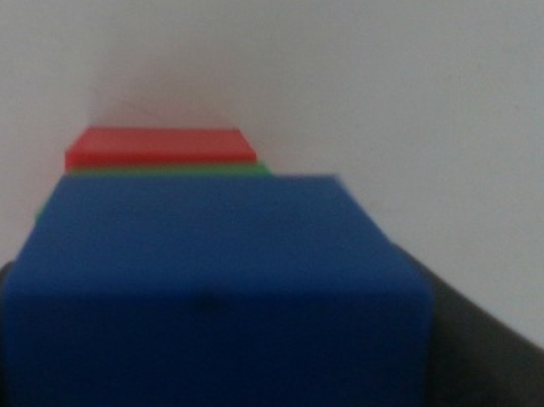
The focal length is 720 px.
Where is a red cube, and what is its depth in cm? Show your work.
Position in the image: (163, 145)
Opposite edges: (68, 150), (247, 142)
Size in pixels = √((247 - 68)² + (150 - 142)²) = 179 px
Real size ≈ 5.5 cm
Distance from the camera = focal length × real size / size in pixels = 720 × 5.5 / 179 = 22.1 cm
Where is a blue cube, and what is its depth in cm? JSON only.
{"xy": [213, 291], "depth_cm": 10.2}
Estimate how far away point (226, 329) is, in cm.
10.1
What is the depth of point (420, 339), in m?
0.094
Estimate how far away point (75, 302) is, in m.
0.100
